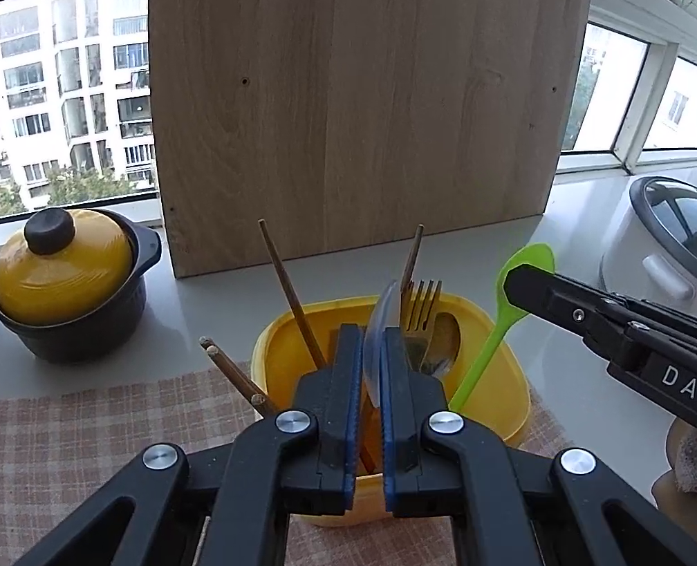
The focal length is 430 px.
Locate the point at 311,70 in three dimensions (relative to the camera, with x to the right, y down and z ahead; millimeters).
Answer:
(-37, -201, 369)

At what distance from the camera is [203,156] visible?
14.95 inches

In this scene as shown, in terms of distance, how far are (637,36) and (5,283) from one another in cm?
106.6

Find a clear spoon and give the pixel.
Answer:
(379, 334)

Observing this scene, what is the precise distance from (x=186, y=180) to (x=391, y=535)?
1.183ft

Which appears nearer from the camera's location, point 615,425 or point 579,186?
point 615,425

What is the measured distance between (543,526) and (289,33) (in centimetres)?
39.7

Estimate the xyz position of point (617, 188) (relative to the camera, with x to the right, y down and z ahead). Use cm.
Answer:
(57.5, -18.8, 76.3)

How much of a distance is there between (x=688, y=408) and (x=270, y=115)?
392mm

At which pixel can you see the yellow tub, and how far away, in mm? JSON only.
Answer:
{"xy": [286, 341], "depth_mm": 249}

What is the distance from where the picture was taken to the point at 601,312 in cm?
13.8

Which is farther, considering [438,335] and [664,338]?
[438,335]

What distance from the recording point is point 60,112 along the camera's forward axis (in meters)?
0.394

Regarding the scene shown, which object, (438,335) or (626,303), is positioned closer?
(626,303)

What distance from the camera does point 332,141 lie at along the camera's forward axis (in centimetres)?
42.3

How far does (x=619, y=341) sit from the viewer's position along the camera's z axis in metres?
0.119

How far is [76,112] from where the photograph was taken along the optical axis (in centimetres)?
40.5

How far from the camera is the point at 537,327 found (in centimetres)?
45.0

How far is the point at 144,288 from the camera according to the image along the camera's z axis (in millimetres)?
392
